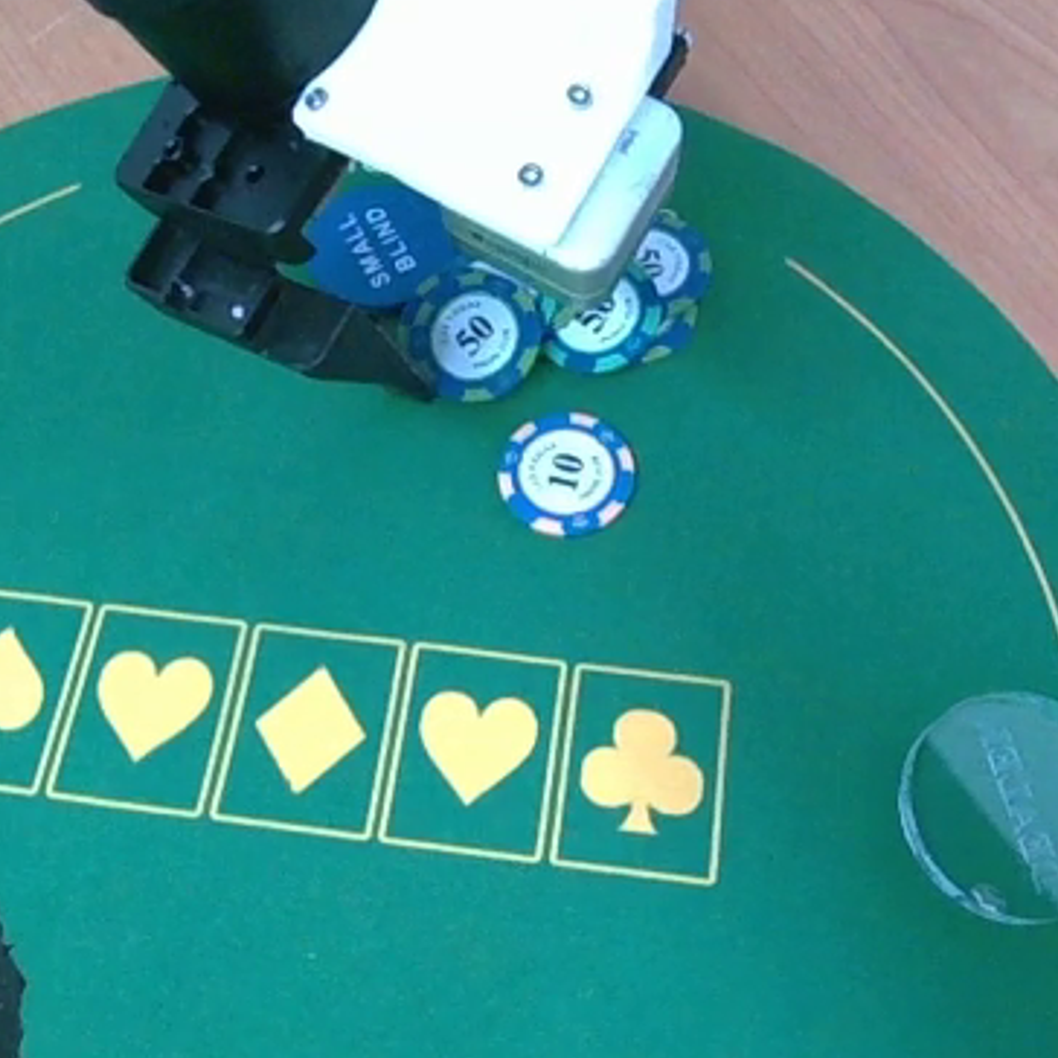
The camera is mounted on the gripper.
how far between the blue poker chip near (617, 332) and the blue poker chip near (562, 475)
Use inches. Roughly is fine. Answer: They're about 2 inches apart.
